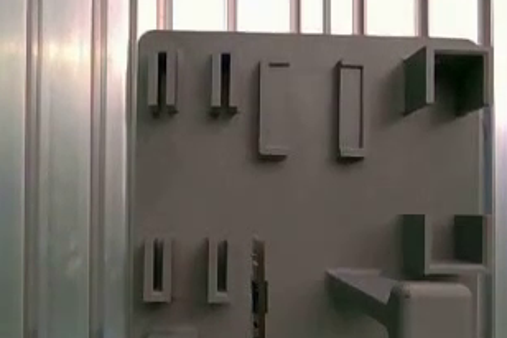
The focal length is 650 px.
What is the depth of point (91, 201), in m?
0.394
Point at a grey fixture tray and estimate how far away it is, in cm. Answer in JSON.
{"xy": [334, 150], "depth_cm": 39.2}
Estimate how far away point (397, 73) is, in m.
0.394
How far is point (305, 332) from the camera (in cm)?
39.0
